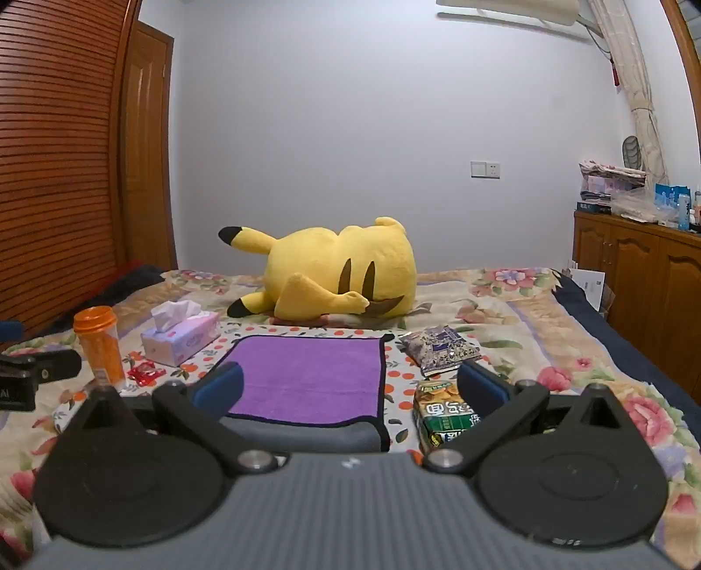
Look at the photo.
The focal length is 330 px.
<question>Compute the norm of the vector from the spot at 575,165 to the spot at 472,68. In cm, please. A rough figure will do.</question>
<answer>roughly 84 centimeters</answer>
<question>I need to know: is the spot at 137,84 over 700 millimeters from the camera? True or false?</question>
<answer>true</answer>
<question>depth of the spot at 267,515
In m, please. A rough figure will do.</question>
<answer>roughly 0.04 meters</answer>
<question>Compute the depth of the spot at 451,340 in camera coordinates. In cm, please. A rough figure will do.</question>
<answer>roughly 56 centimeters</answer>
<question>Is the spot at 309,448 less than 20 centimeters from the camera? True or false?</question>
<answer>false</answer>
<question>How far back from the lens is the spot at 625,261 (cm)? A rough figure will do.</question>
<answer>roughly 110 centimeters</answer>
